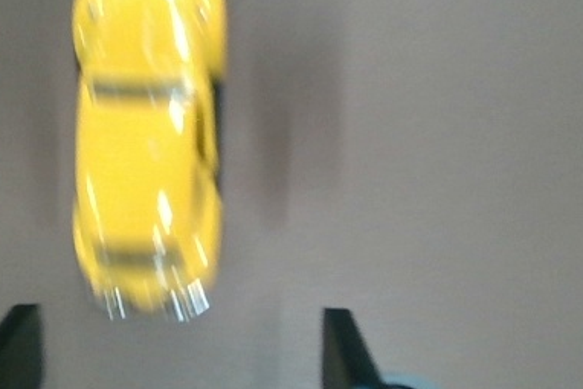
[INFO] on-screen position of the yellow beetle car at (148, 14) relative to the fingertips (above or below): above
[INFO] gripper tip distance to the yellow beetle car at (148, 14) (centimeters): 8.7
